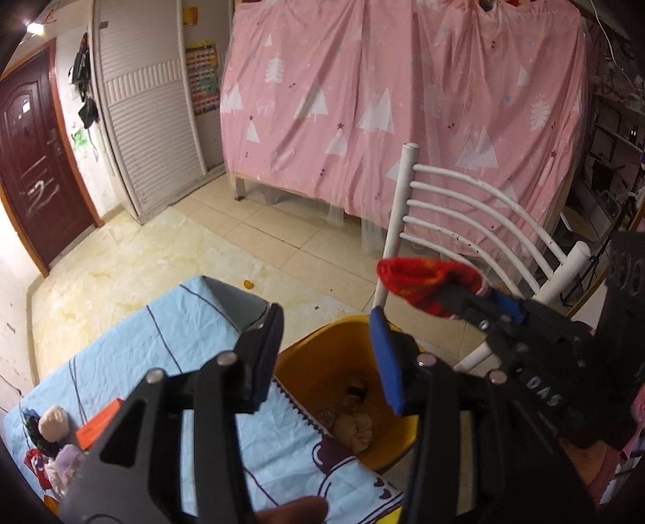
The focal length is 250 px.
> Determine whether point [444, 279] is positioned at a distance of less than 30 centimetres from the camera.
yes
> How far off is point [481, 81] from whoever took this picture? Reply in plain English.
About 71.2 centimetres from the camera.
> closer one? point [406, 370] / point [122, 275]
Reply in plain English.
Closer: point [406, 370]
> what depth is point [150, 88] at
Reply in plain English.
It's roughly 118.5 centimetres from the lens.
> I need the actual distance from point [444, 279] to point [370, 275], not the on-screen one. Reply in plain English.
Roughly 116.8 centimetres.
